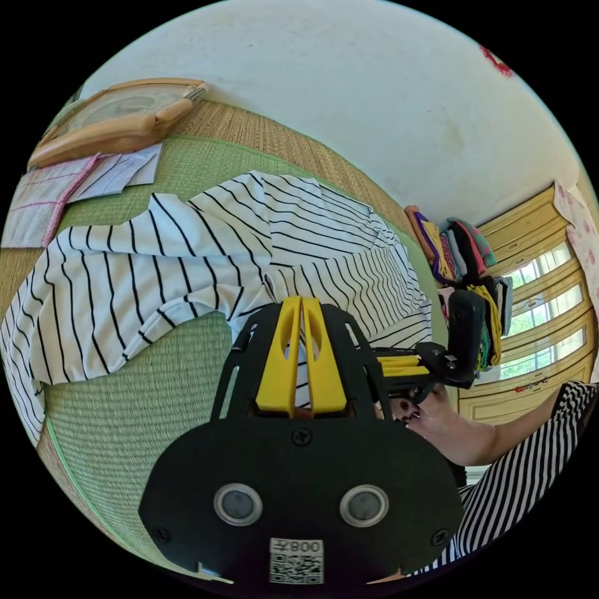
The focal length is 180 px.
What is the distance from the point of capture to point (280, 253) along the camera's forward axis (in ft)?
0.903

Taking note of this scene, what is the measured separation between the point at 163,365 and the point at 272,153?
54.9 cm

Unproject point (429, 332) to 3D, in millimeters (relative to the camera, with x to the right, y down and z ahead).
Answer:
(519, 111, 594)

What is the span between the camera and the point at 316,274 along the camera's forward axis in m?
0.312

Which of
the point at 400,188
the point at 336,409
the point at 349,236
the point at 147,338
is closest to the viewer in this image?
the point at 336,409

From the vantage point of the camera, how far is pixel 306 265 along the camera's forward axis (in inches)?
11.90

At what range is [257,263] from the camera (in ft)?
0.793

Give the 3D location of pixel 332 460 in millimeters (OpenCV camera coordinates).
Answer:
(10, 47, 41)

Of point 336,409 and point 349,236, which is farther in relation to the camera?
point 349,236

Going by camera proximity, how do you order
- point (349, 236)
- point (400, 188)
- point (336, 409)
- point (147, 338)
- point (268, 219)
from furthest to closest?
point (400, 188) → point (349, 236) → point (268, 219) → point (147, 338) → point (336, 409)

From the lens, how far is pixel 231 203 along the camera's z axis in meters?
0.251

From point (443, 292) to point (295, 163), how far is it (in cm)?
117.0

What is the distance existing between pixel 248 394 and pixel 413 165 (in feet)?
4.249

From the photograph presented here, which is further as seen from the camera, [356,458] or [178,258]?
[178,258]

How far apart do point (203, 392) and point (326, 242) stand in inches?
13.53

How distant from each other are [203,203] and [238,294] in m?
0.168

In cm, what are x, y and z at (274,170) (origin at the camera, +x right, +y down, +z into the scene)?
(-6.5, -33.5, 35.8)

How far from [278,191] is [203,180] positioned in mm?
151

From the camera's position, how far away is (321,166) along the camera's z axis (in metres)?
0.514

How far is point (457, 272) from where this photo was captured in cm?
124.8

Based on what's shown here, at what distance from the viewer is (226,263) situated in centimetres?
21.3

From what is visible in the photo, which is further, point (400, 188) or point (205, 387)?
point (400, 188)

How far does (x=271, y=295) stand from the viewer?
9.06 inches
